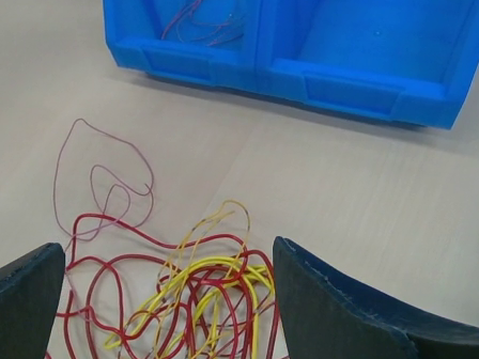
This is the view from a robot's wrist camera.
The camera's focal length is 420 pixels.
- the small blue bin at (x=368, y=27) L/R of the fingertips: right
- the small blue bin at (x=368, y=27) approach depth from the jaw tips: 0.30 metres
